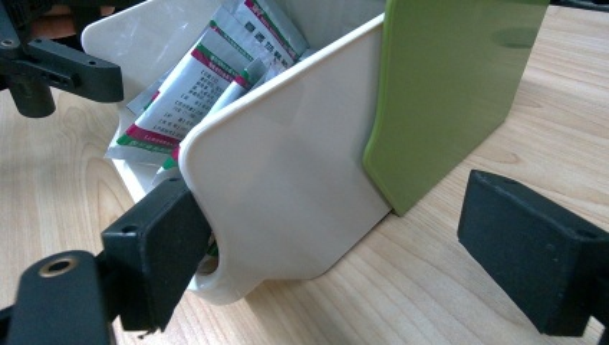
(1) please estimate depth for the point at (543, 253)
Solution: 6.7 centimetres.
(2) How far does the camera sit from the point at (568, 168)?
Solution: 18.5 centimetres.
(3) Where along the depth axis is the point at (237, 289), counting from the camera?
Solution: 11.0 centimetres.
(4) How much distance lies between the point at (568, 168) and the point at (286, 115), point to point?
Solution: 19.3 centimetres.
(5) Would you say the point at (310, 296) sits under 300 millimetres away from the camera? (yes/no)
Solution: Yes.
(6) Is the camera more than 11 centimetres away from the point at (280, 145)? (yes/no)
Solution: No.
